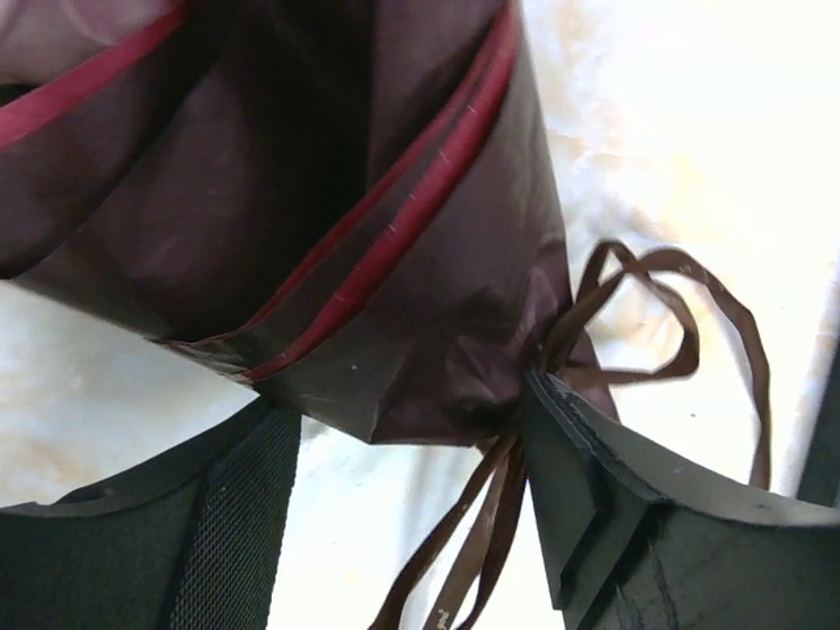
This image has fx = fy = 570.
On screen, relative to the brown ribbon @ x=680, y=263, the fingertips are lower.
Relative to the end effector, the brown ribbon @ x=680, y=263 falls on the right.
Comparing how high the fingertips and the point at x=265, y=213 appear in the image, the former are lower.
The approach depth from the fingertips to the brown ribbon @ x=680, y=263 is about 0.061 meters.
